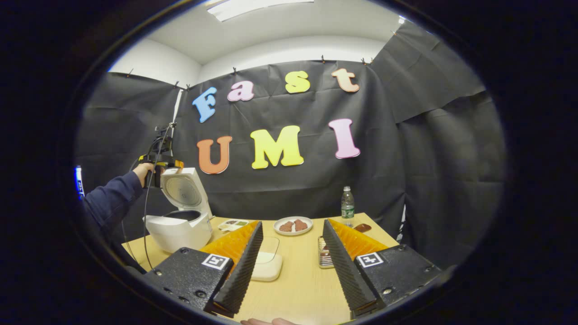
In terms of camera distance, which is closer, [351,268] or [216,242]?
[351,268]

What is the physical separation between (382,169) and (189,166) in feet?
4.77

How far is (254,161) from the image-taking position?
978mm

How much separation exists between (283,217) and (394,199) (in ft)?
2.75

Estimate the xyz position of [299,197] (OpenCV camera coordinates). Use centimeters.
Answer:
(6.0, 23.8, 92.2)

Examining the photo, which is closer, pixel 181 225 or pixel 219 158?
pixel 181 225

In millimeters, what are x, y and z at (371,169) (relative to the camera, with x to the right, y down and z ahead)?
(562, 29, 888)

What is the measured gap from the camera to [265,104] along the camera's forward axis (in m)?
0.99

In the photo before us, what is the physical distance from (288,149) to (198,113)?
88.3 cm

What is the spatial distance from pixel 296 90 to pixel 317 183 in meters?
0.80

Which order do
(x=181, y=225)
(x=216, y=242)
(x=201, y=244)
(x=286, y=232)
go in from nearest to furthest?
(x=216, y=242) < (x=181, y=225) < (x=201, y=244) < (x=286, y=232)

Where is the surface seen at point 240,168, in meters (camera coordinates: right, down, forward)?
(-0.351, 0.022, 0.975)

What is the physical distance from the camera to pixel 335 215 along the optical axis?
0.90m

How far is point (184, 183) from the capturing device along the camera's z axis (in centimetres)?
53.4

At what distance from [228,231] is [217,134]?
787mm

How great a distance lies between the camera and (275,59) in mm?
1010

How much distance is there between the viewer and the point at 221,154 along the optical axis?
0.98m

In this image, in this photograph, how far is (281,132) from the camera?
98.5cm

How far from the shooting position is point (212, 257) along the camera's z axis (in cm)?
6.3

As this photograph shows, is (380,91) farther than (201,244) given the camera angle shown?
Yes

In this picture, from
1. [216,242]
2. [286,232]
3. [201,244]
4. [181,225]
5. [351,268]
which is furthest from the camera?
[286,232]

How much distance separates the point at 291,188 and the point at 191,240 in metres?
0.69

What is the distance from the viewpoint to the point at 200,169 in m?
0.97
